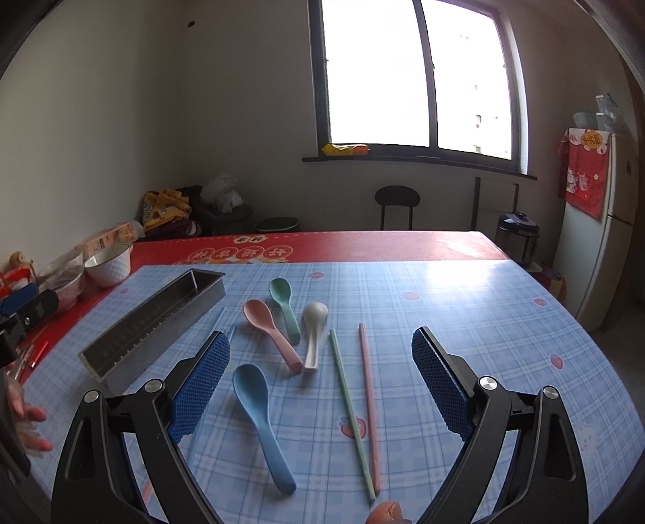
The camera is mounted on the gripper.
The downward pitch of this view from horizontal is 25 deg.
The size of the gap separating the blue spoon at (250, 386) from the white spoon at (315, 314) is 0.044 meters.
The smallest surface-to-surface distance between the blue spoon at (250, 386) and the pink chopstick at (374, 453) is 0.064 meters.
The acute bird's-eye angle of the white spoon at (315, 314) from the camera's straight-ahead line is 9 deg.
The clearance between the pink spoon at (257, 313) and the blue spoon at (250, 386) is 0.033 meters.
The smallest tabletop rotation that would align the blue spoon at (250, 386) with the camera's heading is 25 deg.
